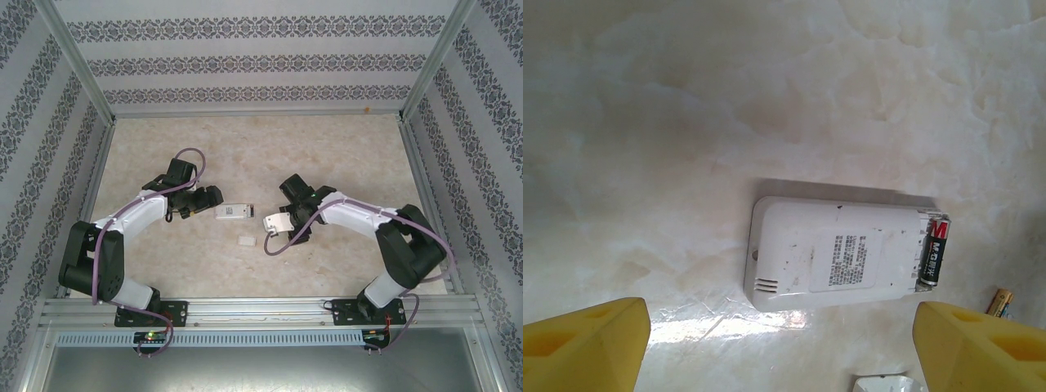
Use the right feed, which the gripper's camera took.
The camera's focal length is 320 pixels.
**Question:** What advance is still needed to bring the fingertips level with the white remote control seen at (x=838, y=256)?
**Answer:** 5.9 centimetres

**Question:** Quick one: lateral offset from the jaws to the white remote control seen at (x=838, y=256)?
**Answer:** 2.7 centimetres to the right

